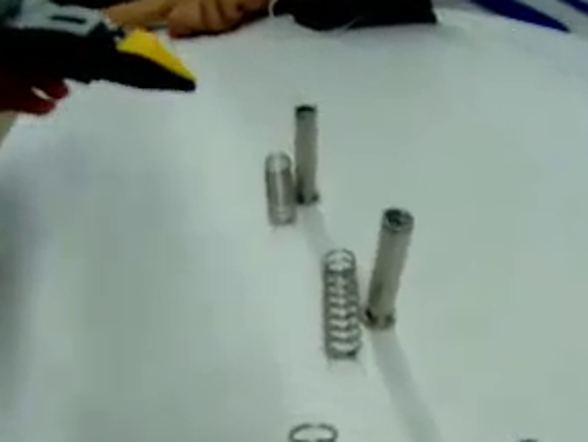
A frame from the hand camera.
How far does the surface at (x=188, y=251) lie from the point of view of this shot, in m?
It's roughly 0.221 meters from the lens.
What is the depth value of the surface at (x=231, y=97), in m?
0.366 meters or so.
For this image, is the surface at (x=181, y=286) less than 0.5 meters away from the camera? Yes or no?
Yes
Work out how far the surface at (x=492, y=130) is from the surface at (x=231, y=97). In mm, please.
My estimate is 218 millimeters.
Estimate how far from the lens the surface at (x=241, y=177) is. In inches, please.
Estimated at 10.6 inches.
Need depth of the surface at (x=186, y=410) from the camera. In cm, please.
15.4 centimeters from the camera.
